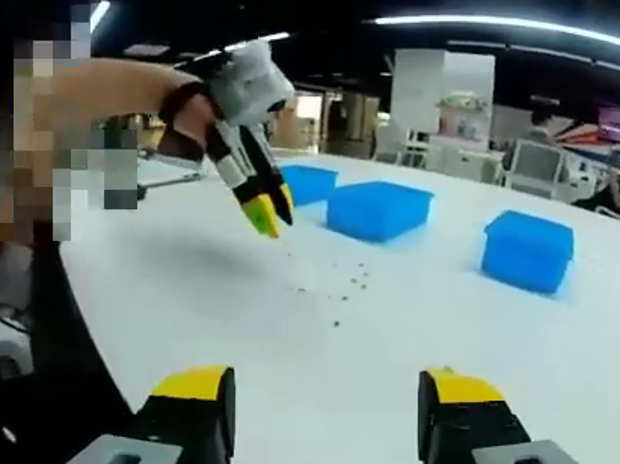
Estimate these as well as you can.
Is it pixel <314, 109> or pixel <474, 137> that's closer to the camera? Pixel <474, 137>.
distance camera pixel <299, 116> 4.48 m.
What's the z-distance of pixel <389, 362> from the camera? 0.22 m.
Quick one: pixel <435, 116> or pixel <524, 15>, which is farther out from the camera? Pixel <435, 116>.
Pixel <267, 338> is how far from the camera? 0.24 m.
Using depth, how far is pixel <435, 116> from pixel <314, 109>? 1.76 m.
